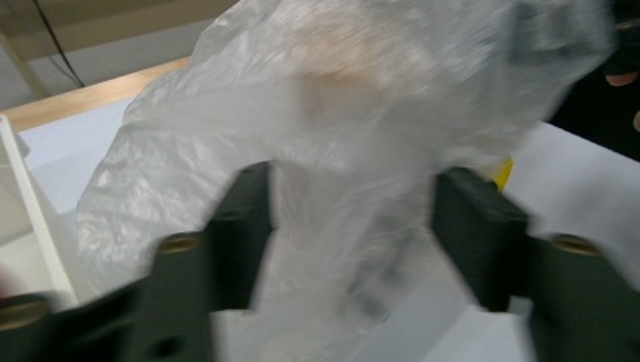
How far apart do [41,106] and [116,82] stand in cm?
8.5

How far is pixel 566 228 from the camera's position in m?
0.23

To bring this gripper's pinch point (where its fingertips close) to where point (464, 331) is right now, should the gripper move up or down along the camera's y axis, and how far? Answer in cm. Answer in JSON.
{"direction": "down", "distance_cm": 7.9}

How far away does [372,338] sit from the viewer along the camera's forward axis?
0.600 ft

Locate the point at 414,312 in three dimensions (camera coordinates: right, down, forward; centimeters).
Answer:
(5.6, 7.8, 19.2)

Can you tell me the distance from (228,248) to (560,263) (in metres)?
0.07

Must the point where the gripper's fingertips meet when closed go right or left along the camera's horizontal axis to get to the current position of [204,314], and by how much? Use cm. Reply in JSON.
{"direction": "left", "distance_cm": 2.9}

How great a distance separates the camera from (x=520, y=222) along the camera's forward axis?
0.236ft

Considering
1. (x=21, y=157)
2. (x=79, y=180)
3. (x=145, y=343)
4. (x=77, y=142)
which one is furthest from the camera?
(x=77, y=142)

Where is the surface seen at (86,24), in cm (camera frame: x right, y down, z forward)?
(-85.9, -57.7, 120.1)

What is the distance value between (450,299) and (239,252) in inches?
6.48

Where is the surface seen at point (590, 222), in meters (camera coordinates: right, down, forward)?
(0.199, 0.031, 0.237)

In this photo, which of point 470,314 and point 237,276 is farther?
point 470,314

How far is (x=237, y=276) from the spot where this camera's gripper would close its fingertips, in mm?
49

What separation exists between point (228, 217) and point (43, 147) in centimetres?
32.3

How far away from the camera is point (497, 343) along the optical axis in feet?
0.59

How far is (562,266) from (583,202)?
0.24 m

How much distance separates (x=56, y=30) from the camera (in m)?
1.16

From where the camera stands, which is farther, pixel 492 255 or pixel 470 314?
pixel 470 314

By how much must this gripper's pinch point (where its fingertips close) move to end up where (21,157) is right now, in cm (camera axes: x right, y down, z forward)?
(-16.4, -1.8, 5.5)

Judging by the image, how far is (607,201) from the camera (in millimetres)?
251

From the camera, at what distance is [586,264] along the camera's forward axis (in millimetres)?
63

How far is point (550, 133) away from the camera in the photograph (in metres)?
0.31

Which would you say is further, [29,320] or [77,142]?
[77,142]

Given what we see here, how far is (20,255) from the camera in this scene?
0.21 meters

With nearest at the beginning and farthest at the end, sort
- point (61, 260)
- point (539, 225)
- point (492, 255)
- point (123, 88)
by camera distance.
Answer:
point (492, 255), point (61, 260), point (539, 225), point (123, 88)
